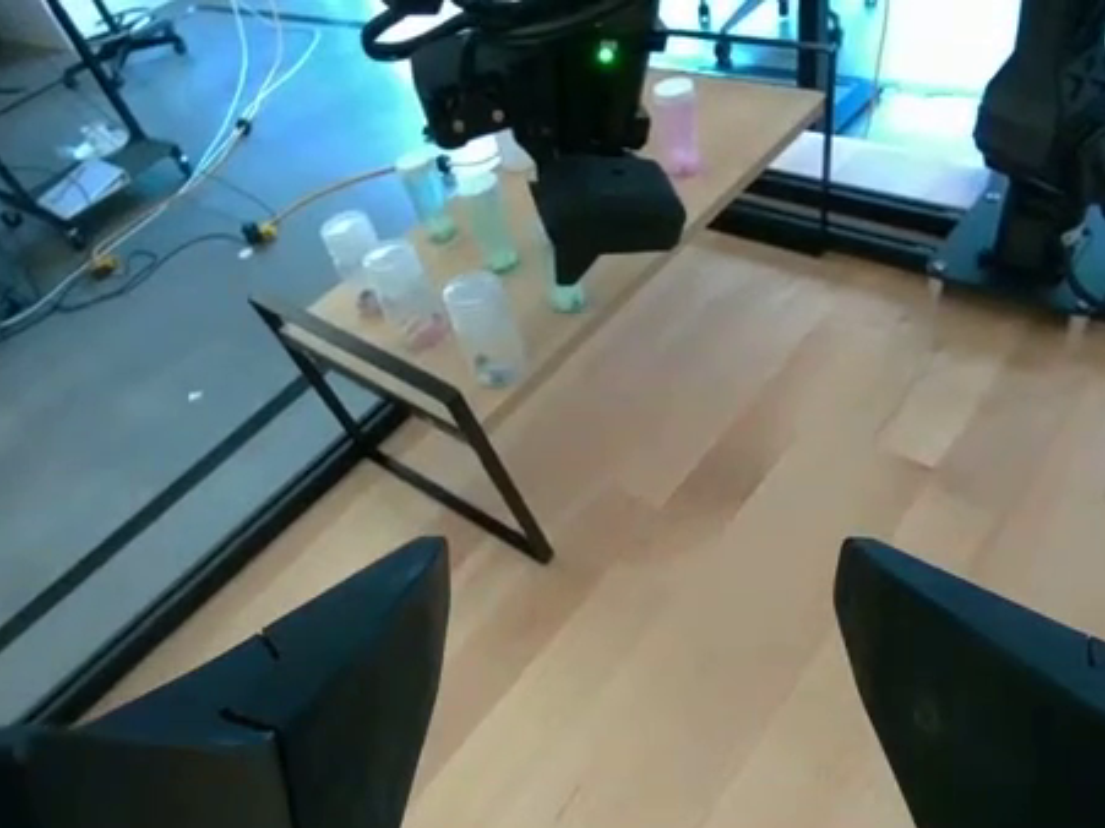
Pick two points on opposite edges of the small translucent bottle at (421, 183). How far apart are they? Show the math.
True size ~ 6.5 cm
Edge pixels: (414, 151), (436, 241)
Size in the image = sqrt((436 - 414)**2 + (241 - 151)**2) = 93 px
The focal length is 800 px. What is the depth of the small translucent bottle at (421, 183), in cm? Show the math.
Distance from the camera = focal length * true size / size in the image = 800 * 6.5 / 93 = 55.9 cm
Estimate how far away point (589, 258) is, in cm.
43.5
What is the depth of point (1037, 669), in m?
0.067
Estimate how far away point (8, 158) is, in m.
3.504
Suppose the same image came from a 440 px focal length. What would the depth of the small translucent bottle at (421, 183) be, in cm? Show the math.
Distance from the camera = focal length * true size / size in the image = 440 * 6.5 / 93 = 30.8 cm
